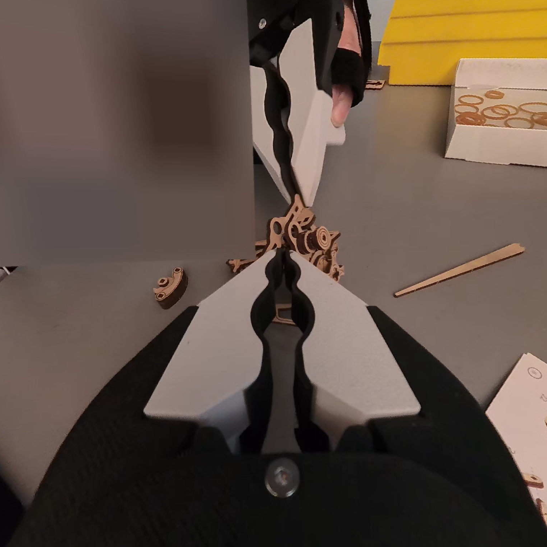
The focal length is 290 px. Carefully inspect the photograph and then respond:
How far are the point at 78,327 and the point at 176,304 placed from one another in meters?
0.07

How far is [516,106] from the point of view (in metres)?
0.33

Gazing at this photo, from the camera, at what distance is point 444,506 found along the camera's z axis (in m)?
0.04

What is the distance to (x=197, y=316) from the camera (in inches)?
3.65

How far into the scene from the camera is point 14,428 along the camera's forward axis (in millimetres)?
173

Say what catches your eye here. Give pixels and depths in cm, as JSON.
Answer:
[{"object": "grey table", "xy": [428, 214], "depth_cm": 24.1}]

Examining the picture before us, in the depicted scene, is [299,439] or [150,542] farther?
[299,439]

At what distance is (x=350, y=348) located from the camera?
7.9 centimetres

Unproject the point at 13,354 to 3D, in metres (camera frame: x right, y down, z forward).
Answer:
(-0.175, 0.056, 0.205)

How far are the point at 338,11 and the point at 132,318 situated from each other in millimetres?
230

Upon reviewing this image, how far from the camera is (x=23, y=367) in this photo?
0.20m

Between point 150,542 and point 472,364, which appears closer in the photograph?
point 150,542

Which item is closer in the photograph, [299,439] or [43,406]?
[299,439]

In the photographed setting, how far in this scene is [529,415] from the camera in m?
0.14

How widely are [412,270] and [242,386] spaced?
0.580ft

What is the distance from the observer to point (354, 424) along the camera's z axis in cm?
6.3

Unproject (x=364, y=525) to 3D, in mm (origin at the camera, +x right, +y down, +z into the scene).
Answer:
(14, 39, 44)

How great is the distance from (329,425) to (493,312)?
166 millimetres
